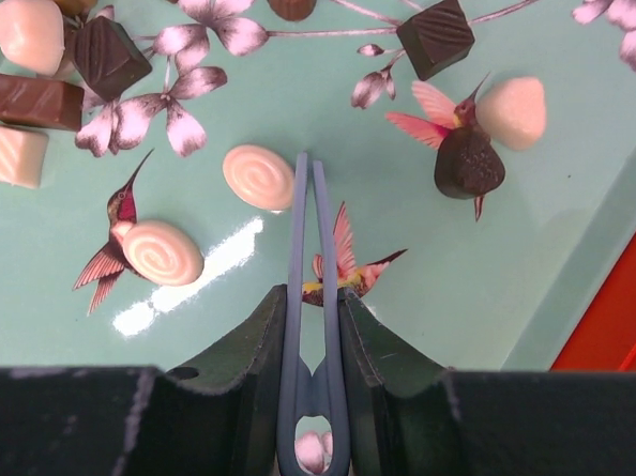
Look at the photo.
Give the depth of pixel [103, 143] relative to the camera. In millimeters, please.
About 195 mm.
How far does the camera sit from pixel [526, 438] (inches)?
About 1.2 in.
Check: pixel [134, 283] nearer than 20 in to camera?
Yes.
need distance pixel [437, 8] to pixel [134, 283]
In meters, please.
About 0.187 m.
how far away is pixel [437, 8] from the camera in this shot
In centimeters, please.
About 18.1 cm.
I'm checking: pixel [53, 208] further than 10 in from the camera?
No.
